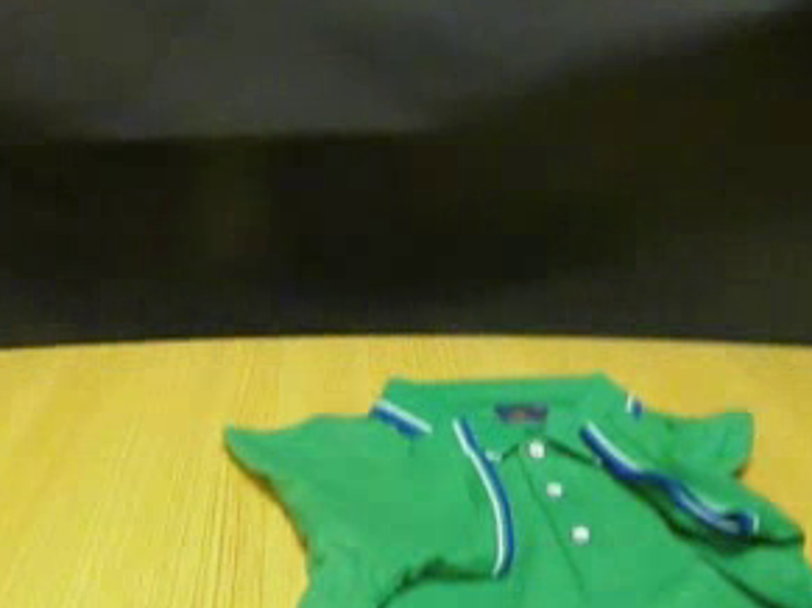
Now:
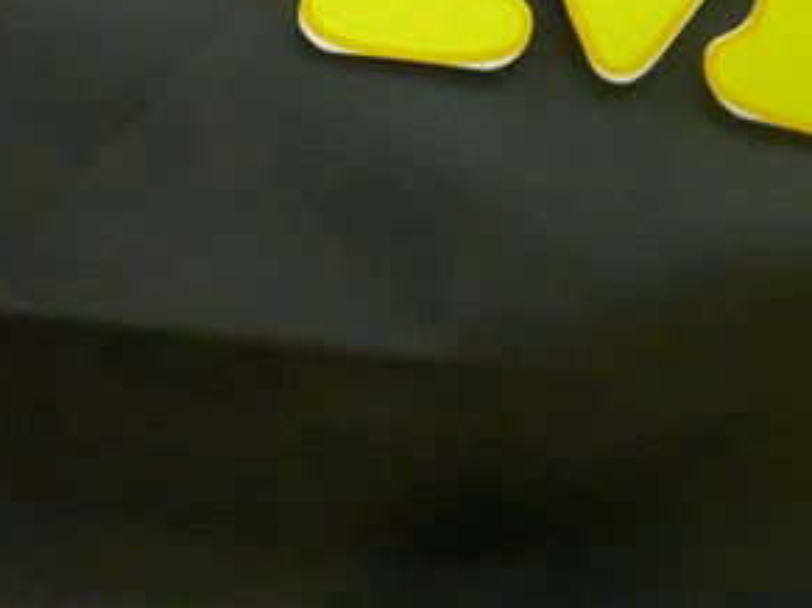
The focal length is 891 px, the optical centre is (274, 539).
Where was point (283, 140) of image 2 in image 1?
[297, 13]
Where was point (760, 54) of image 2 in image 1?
out of view
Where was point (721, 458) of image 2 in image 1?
[636, 189]
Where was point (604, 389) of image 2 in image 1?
[535, 146]
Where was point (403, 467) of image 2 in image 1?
[408, 211]
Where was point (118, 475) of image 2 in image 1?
[221, 237]
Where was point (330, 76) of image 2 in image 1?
out of view
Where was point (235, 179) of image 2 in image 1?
[267, 42]
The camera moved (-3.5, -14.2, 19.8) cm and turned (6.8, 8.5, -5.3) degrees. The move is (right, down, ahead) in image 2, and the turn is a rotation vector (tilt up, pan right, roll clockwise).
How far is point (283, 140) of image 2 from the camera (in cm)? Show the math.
Match in image 1: (297, 13)
Lens distortion: too large to triangulate
Depth by eye: about 33.5 cm
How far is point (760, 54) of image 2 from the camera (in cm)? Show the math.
Match in image 1: out of view, so can't triangulate
Depth by eye: about 29.9 cm
